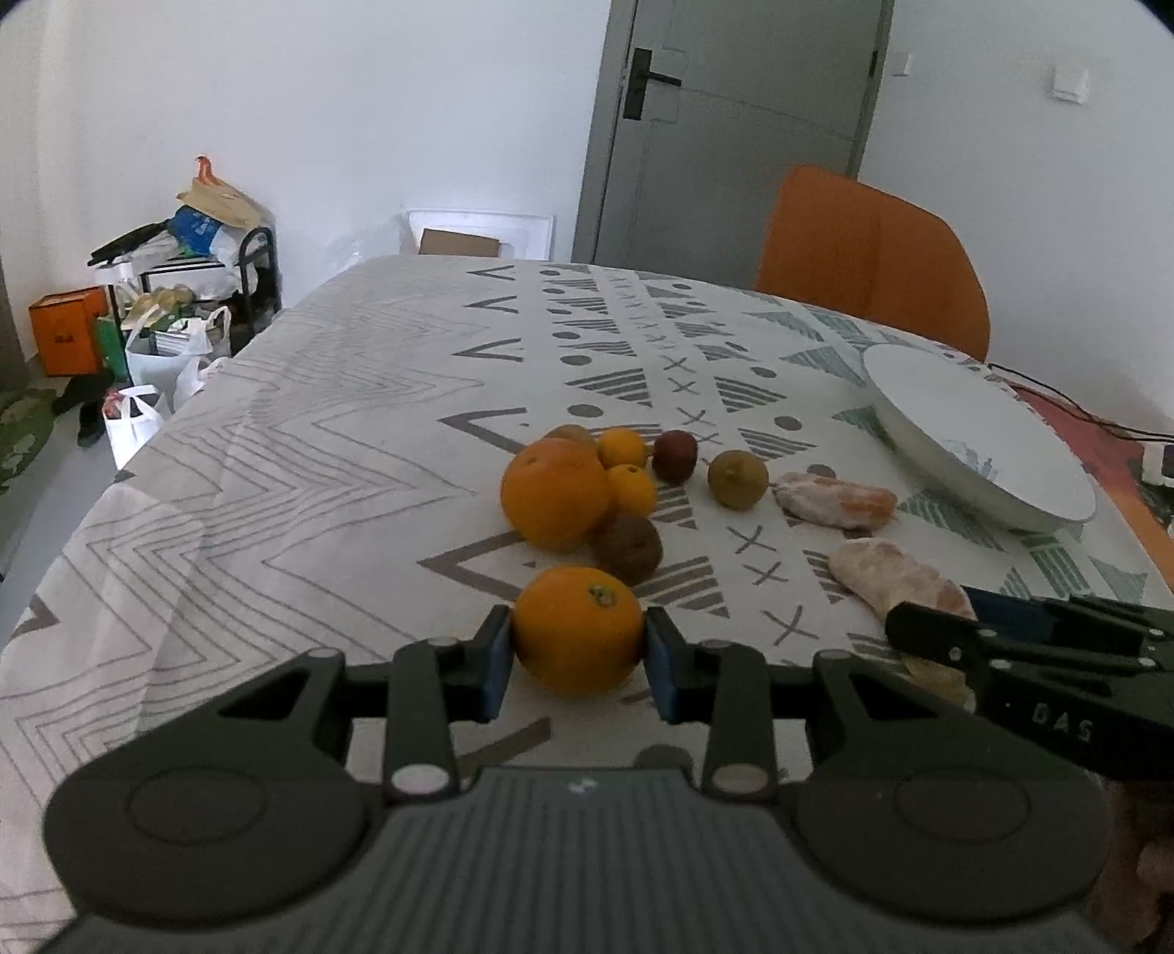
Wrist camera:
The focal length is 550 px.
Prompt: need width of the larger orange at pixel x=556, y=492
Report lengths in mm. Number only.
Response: 40

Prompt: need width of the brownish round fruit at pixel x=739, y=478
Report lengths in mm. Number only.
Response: 28

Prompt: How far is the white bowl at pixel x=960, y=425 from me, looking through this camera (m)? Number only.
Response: 0.349

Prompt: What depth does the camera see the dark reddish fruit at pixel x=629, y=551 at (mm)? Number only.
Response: 193

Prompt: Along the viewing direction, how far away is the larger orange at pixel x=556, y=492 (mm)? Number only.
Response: 193

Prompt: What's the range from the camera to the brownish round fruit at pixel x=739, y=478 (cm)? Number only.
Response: 23.6

